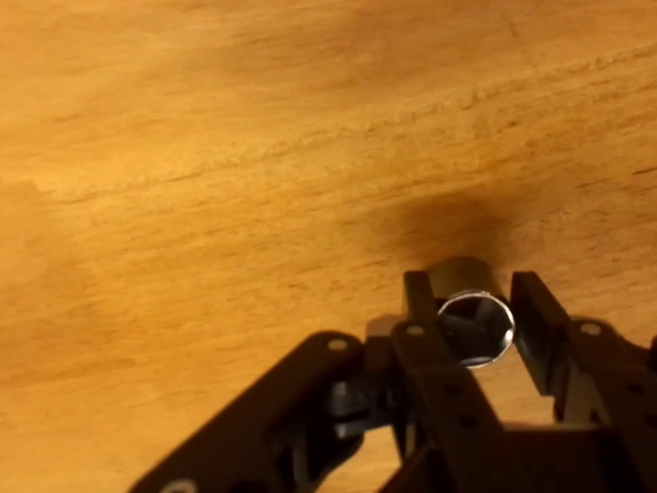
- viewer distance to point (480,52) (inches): 6.1
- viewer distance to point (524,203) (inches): 6.6
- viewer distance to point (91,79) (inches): 6.8
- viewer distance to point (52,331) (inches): 8.3
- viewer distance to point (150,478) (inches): 3.4
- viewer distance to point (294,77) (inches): 6.5
